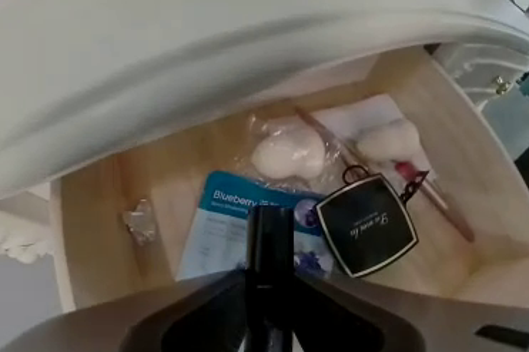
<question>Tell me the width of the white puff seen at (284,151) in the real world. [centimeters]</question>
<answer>Approximately 3.6 cm.</answer>
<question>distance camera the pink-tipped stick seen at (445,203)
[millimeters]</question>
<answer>172 mm or so.</answer>
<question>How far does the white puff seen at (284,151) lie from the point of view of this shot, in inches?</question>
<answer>Estimated at 6.6 in.</answer>
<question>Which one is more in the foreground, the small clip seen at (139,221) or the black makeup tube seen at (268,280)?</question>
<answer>The black makeup tube is nearer.</answer>
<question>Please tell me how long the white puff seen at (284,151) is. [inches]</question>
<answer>It comes to about 2.2 in.</answer>
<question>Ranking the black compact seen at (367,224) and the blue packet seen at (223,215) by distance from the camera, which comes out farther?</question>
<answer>The blue packet sits farther back.</answer>
